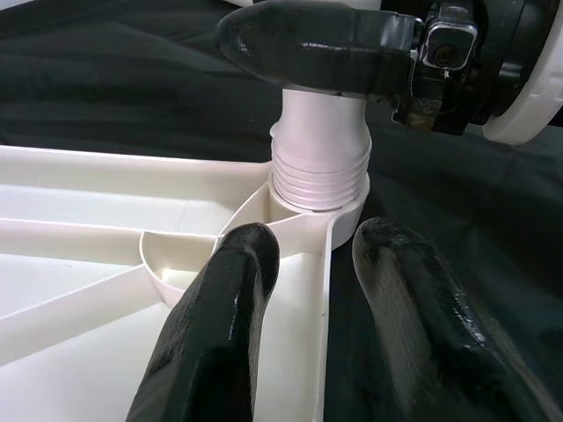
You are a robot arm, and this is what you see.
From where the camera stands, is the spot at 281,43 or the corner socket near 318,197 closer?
spot at 281,43
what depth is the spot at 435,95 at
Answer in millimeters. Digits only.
103
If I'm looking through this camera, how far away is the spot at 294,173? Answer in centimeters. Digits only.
16.4
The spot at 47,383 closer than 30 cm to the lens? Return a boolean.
true
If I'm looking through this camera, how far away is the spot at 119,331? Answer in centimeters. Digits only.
16.5
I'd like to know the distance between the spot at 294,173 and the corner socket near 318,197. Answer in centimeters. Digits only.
1.6
